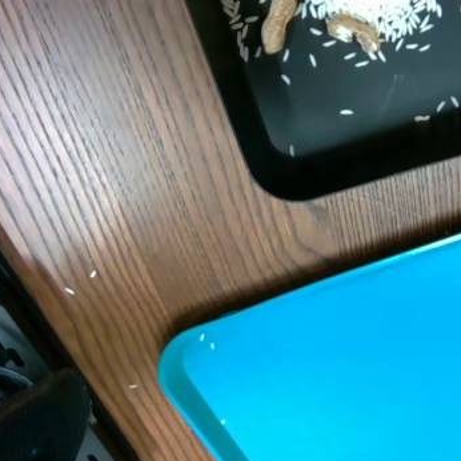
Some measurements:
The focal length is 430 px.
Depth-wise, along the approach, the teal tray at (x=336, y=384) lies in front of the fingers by 7.0 in.
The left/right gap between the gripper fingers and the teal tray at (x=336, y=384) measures 1.3 in right.
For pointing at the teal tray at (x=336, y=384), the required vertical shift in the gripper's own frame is down.
